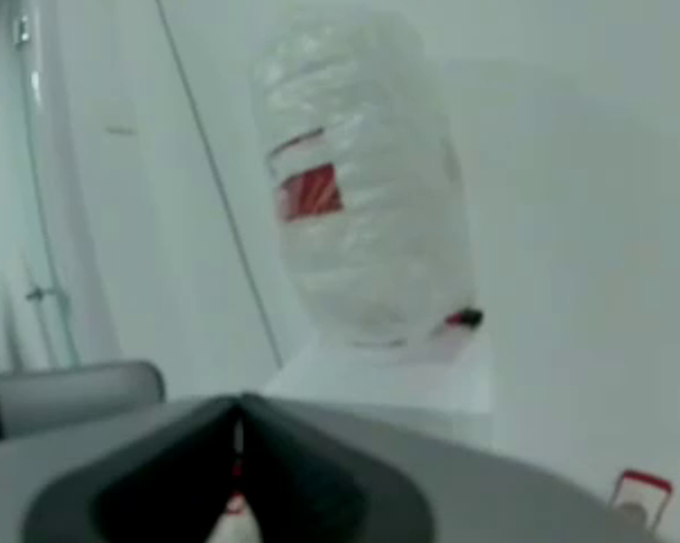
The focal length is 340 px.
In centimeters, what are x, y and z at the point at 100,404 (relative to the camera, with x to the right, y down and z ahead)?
(-7.2, 4.5, 8.6)

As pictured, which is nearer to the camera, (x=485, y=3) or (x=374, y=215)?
(x=374, y=215)

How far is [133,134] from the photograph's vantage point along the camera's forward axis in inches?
29.02

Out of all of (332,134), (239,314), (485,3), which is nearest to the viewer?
(332,134)

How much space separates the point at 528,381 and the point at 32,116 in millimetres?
1155

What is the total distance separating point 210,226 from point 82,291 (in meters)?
0.333

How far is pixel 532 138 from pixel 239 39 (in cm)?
59.5

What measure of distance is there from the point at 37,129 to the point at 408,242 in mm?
795

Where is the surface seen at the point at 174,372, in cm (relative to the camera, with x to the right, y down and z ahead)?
(-41.3, 27.5, 79.6)

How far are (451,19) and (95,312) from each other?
0.908 m

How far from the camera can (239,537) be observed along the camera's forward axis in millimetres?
645

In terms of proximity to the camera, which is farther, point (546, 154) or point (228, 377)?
point (228, 377)

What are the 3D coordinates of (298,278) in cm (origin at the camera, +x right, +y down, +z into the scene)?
(-5.4, 0.9, 45.3)

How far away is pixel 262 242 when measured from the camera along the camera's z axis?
704 mm

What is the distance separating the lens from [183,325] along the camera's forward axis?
84.1 centimetres

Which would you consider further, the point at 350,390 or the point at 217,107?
the point at 217,107

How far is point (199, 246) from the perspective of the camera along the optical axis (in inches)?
30.14

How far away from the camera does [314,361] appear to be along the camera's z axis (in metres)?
0.498

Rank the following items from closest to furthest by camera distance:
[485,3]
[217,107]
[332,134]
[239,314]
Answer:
[332,134], [485,3], [217,107], [239,314]

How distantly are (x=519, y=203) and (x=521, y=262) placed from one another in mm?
93

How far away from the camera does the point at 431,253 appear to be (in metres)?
0.394

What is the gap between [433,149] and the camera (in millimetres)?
399

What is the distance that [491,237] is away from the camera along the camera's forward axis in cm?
56.6
